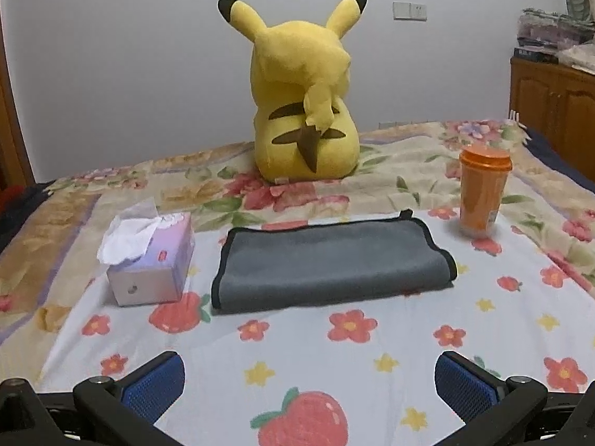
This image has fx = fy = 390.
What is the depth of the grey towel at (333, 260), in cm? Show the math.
Actual size ≈ 30.3 cm
Opposite edges: (217, 273), (442, 249)
Size in pixels = √((442 - 217)² + (273 - 249)²) = 226 px
Distance from the camera = focal length × actual size / size in pixels = 390 × 30.3 / 226 = 52.3 cm
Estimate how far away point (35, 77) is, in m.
1.38
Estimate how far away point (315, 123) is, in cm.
74.5
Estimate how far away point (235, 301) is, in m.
0.45
